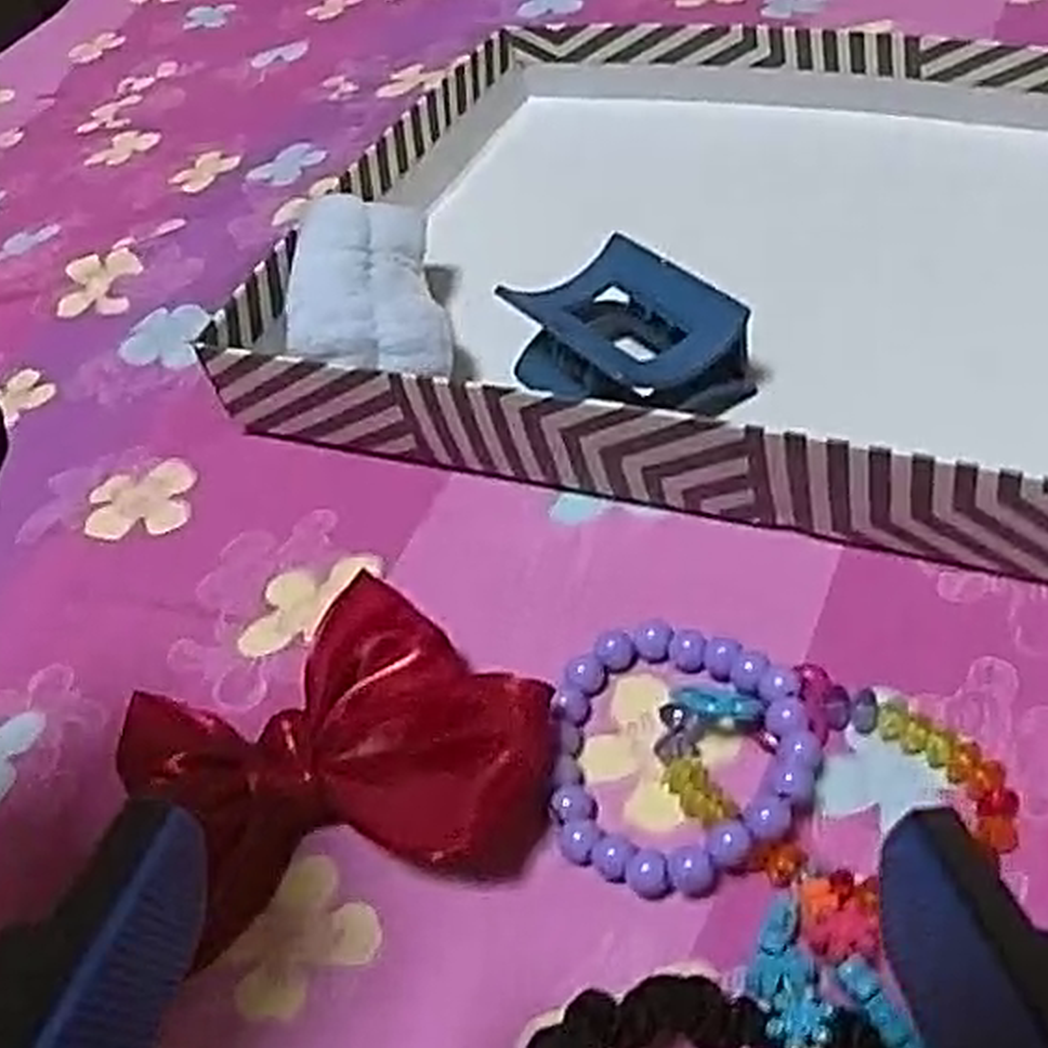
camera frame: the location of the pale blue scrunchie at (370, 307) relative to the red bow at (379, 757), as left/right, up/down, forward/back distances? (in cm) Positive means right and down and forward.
-1.5, -11.6, 8.9
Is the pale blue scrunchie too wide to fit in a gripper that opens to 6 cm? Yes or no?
no
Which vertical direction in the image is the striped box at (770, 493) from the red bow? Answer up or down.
up
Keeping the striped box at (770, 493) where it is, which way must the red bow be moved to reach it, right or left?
right
